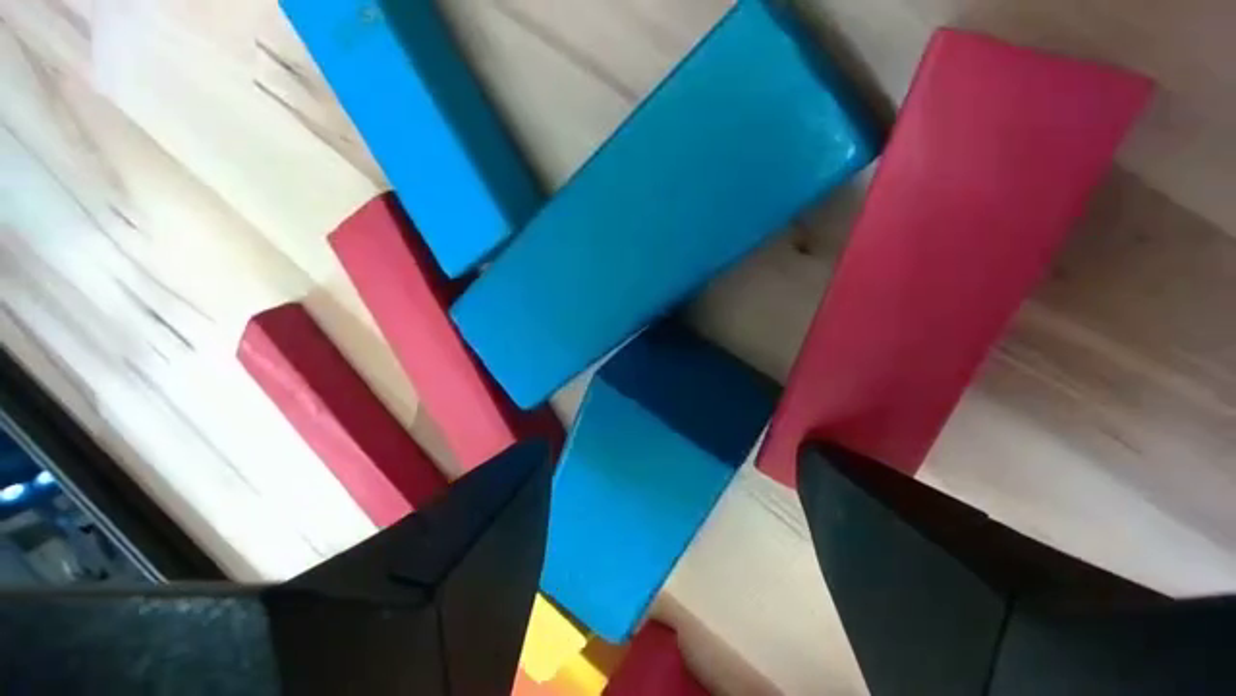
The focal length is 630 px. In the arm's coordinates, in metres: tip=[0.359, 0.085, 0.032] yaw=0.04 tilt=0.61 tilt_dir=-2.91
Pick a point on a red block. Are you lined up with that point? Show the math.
Red block: at (966, 252)
Spot straight below the gripper: (684, 460)
Offset right in the image ≈ 0.035 m
Offset up in the image ≈ 0.041 m
Image right, in the arm's axes = (cos(yaw), sin(yaw)) = (cos(0.04), sin(0.04)) = (0.999, 0.040)
Image up, in the arm's axes = (-sin(yaw), cos(yaw)) = (-0.040, 0.999)
Move = offset right × image right + offset up × image up = 0.035 × (0.999, 0.040) + 0.041 × (-0.040, 0.999) = (0.033, 0.042) m
Goal = tip + move = (0.359, 0.085) + (0.033, 0.042) = (0.392, 0.127) m
Length of the move = √(0.033² + 0.042²) = 0.053 m
Lined up (within 0.02 m)? 0.053 ≥ 0.02, so no
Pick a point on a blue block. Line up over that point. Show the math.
Blue block: at (638, 492)
Spot straight below the gripper: (684, 460)
Offset right in the image ≈ -0.008 m
Offset up in the image ≈ -0.010 m
Image right, in the arm's axes = (cos(yaw), sin(yaw)) = (cos(0.04), sin(0.04)) = (0.999, 0.040)
Image up, in the arm's axes = (-sin(yaw), cos(yaw)) = (-0.040, 0.999)
Move = offset right × image right + offset up × image up = -0.008 × (0.999, 0.040) + (-0.010) × (-0.040, 0.999) = (-0.008, -0.010) m
Goal = tip + move = (0.359, 0.085) + (-0.008, -0.010) = (0.351, 0.075) m
Length of the move = √((-0.008)² + (-0.010)²) = 0.013 m
Lined up already (within 0.02 m)? 0.013 < 0.02, so yes
